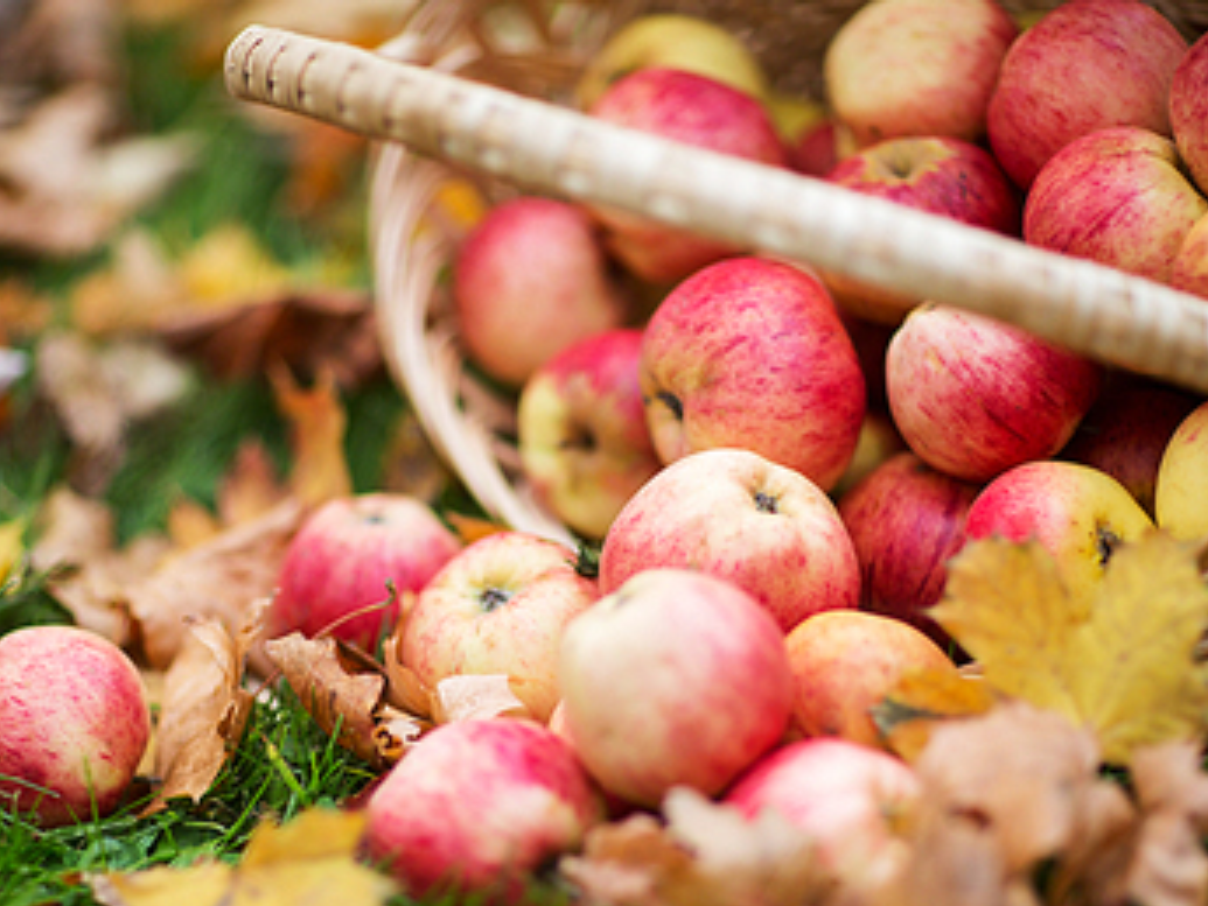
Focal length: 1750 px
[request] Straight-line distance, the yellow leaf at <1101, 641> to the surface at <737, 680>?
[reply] around 96 mm
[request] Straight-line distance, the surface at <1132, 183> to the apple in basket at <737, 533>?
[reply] around 167 mm
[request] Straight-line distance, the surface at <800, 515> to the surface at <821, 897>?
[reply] around 147 mm
